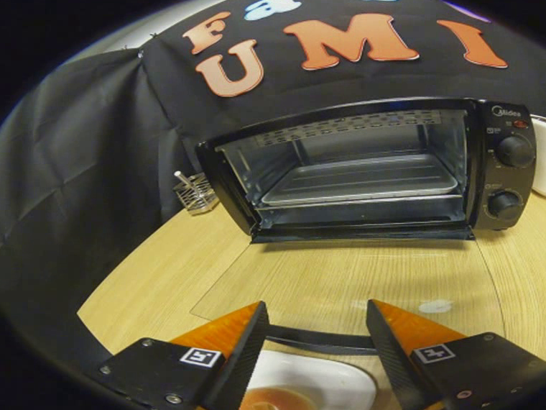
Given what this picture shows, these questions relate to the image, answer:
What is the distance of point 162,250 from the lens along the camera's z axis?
0.456 meters

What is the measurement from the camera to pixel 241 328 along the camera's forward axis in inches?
4.13

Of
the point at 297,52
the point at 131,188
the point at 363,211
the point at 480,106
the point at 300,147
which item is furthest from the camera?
the point at 131,188

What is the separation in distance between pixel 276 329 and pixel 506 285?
0.221m

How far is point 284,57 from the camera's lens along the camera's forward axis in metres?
0.602

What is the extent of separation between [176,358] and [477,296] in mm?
221

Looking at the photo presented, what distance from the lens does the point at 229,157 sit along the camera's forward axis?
0.861 ft

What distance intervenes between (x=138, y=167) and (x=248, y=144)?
2.743 feet

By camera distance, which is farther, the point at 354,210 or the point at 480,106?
the point at 354,210

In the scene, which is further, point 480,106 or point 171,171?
point 171,171

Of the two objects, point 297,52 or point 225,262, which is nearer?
point 225,262

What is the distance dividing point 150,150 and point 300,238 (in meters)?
0.902

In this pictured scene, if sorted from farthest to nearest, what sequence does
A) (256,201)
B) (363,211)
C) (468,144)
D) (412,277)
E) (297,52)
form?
(297,52) > (256,201) > (363,211) > (412,277) > (468,144)

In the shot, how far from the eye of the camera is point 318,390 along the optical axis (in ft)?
0.378

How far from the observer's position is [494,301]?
0.112 m

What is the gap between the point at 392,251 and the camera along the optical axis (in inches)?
8.72

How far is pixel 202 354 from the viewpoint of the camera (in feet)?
0.232

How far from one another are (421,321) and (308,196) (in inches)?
7.88

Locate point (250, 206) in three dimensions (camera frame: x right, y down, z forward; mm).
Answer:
(-29, 2, 300)

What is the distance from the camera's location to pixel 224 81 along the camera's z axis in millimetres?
736

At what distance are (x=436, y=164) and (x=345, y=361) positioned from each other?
0.275 metres

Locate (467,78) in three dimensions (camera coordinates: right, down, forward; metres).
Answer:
(0.512, -0.443, 0.393)

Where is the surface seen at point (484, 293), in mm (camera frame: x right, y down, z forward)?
(178, 85, 125)
